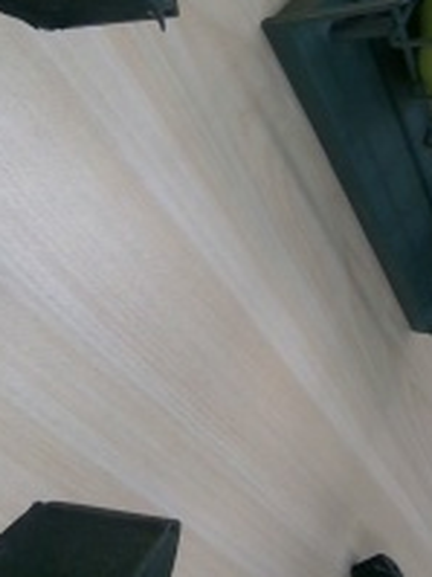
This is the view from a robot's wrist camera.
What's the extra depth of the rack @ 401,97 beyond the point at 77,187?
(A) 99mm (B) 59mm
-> A
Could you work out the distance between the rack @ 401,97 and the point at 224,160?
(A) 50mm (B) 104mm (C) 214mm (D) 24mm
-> B
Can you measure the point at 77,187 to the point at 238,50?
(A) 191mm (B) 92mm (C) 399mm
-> B
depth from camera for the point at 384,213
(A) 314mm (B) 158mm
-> A
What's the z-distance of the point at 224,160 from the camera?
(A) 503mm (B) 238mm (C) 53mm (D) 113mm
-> B
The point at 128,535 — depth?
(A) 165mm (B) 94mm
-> B
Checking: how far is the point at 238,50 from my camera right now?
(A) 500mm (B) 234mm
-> B
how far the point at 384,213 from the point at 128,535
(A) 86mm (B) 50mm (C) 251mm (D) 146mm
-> C
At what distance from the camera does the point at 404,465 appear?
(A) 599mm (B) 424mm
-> B
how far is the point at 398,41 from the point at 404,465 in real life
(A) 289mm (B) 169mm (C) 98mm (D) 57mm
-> A
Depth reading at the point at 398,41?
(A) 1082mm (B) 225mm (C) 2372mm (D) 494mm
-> B
